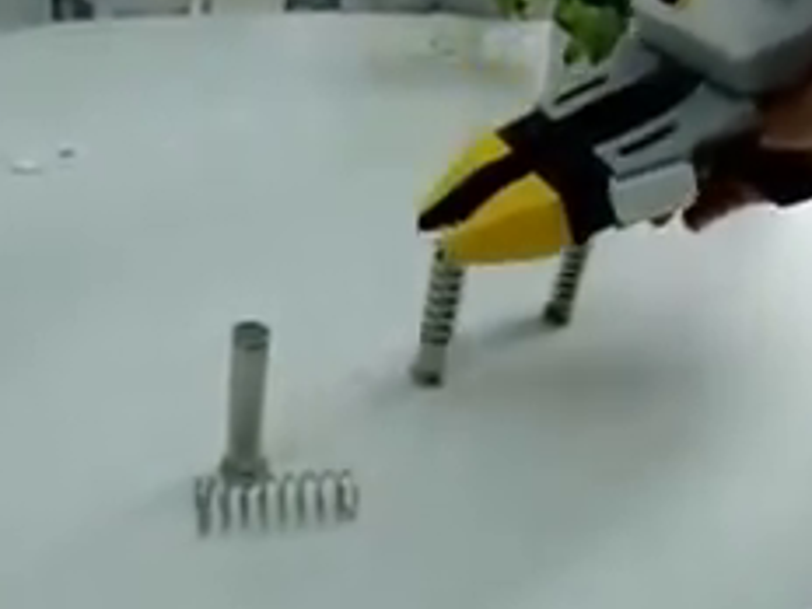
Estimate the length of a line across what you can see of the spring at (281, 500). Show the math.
Actual size ≈ 5.4 cm
Edge pixels: (196, 504), (357, 498)
Size in pixels = √((357 - 196)² + (504 - 498)²) = 161 px
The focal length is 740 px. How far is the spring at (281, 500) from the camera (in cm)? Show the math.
Distance = focal length × actual size / size in pixels = 740 × 5.4 / 161 = 24.8 cm
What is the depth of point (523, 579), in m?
0.220
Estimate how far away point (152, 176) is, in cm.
48.3
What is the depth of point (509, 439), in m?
0.286
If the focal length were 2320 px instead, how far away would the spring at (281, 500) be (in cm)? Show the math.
Distance = focal length × actual size / size in pixels = 2320 × 5.4 / 161 = 77.8 cm
